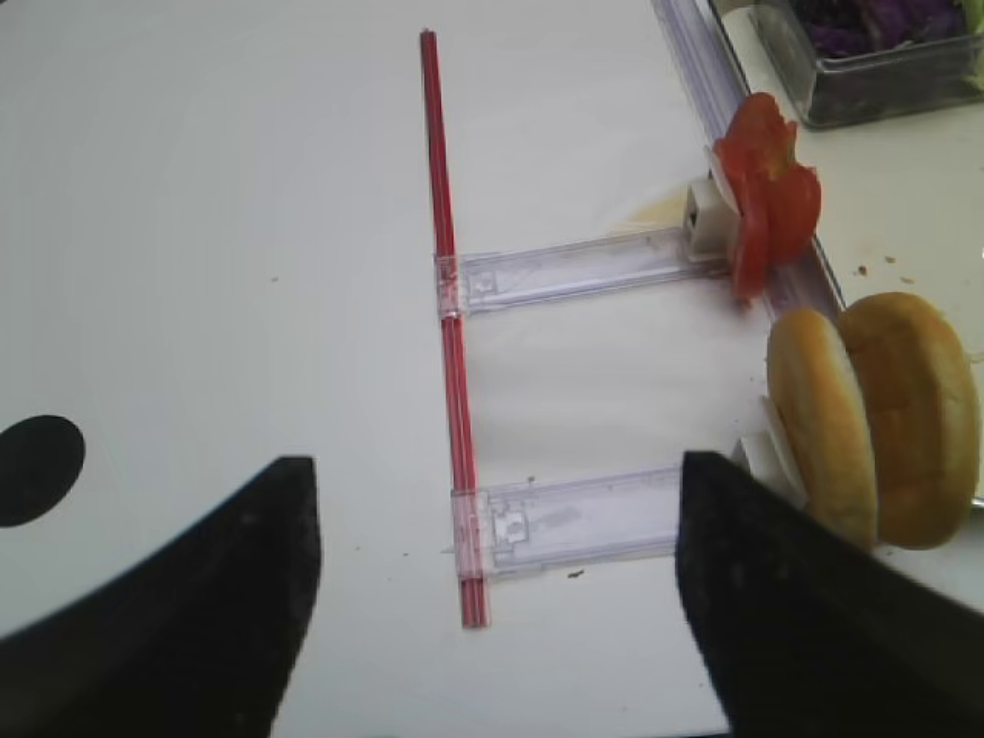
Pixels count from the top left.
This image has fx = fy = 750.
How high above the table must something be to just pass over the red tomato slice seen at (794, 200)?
6 centimeters
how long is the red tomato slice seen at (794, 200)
4 centimeters
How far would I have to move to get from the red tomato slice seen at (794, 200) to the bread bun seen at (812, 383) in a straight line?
12 centimeters
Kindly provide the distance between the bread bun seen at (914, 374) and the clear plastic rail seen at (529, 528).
16 centimeters
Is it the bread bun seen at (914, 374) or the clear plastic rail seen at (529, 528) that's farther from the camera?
The clear plastic rail
